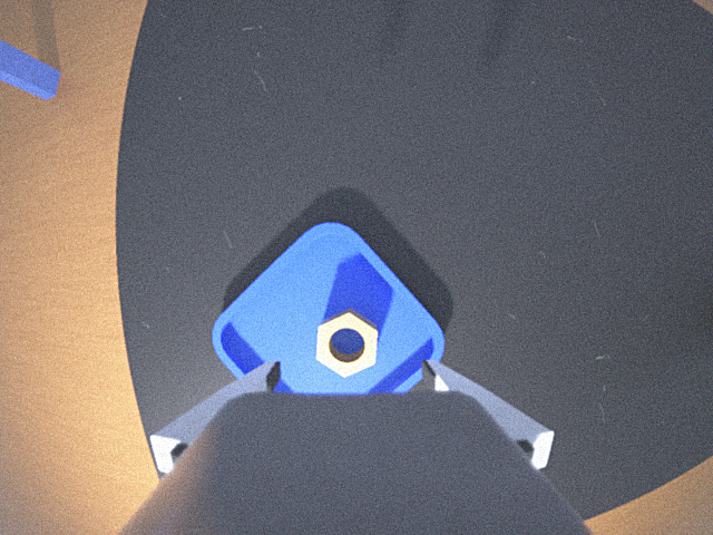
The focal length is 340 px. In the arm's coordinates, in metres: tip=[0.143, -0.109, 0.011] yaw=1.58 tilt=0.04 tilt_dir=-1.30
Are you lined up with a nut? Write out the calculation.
Nut: pixel (343, 359)
Spot straight below the gripper: (355, 327)
Offset right in the picture ≈ -0.009 m
Offset up in the picture ≈ -0.020 m
Picture right, in the arm's axes = (cos(yaw), sin(yaw)) = (cos(1.58), sin(1.58)) = (-0.009, 1.000)
Picture up, in the arm's axes = (-sin(yaw), cos(yaw)) = (-1.000, -0.009)
Move = offset right × picture right + offset up × picture up = -0.009 × (-0.009, 1.000) + (-0.020) × (-1.000, -0.009) = (0.020, -0.009) m
New position = tip + move = (0.143, -0.109) + (0.020, -0.009) = (0.163, -0.118) m
Distance to move = √(0.020² + (-0.009)²) = 0.022 m
Lined up (within 0.02 m)? 0.022 ≥ 0.02, so no
